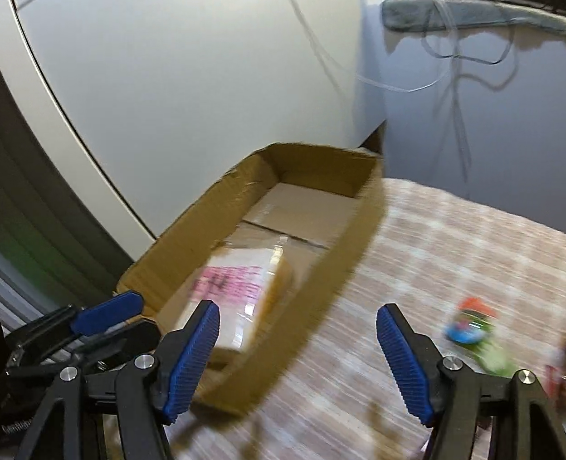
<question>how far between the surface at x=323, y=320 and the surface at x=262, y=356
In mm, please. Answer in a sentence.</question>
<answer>The real-world distance between the surface at x=323, y=320 and the surface at x=262, y=356 is approximately 73 millimetres.</answer>
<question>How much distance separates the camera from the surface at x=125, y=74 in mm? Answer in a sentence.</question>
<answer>The distance from the camera to the surface at x=125, y=74 is 246 millimetres.</answer>
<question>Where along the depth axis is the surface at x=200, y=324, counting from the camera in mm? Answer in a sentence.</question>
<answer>Relative to the camera, the surface at x=200, y=324 sits at a depth of 96 millimetres.</answer>
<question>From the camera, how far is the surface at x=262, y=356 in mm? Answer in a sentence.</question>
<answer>Relative to the camera, the surface at x=262, y=356 sits at a depth of 171 millimetres.</answer>
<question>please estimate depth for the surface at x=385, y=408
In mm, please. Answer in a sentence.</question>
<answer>The estimated depth of the surface at x=385, y=408 from the camera is 158 millimetres.</answer>
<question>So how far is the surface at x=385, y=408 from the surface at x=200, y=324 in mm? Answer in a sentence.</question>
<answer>In the real scene, the surface at x=385, y=408 and the surface at x=200, y=324 are separated by 150 millimetres, point to point.</answer>
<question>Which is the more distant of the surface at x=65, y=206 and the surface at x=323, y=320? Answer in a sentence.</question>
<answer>Of the surface at x=65, y=206 and the surface at x=323, y=320, the one sitting further away is the surface at x=65, y=206.</answer>
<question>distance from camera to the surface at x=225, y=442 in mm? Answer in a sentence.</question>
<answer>Along the camera's viewing axis, the surface at x=225, y=442 is 170 millimetres out.</answer>
